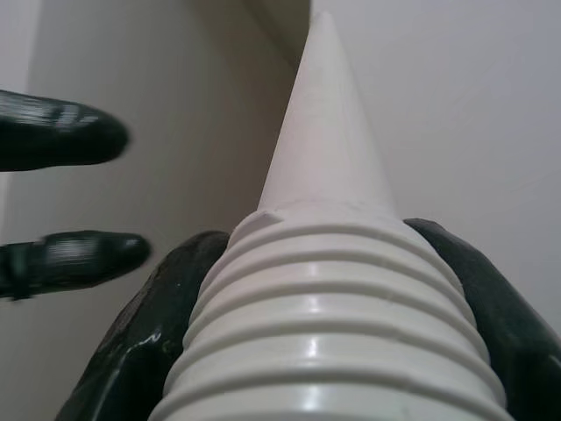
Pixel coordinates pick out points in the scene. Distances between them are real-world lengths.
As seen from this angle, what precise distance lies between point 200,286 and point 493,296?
5.3cm

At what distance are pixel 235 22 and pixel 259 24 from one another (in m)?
0.063

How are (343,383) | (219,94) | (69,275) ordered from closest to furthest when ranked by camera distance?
(343,383)
(69,275)
(219,94)

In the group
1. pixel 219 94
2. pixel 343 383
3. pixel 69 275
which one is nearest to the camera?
pixel 343 383

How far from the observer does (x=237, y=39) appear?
84.3cm

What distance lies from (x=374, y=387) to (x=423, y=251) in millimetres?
23

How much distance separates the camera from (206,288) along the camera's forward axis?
6.2 cm

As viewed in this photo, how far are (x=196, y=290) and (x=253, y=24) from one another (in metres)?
0.916

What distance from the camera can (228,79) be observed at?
0.841m

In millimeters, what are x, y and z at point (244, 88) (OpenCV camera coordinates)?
(-87, -281, 856)

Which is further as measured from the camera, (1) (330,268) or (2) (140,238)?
(2) (140,238)

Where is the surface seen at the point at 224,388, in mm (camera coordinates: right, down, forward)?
(-8, 27, 53)

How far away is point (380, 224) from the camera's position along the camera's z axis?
61 millimetres

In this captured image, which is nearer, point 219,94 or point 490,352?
point 490,352

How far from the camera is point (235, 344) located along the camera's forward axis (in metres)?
0.056

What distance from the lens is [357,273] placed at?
0.181 ft

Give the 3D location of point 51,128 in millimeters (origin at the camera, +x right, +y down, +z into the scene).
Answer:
(-69, -23, 107)

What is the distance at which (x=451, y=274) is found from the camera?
63 millimetres

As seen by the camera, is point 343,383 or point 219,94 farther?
point 219,94

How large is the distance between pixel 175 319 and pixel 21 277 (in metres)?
0.096

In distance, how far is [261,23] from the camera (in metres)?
0.858

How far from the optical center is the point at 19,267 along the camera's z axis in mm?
124
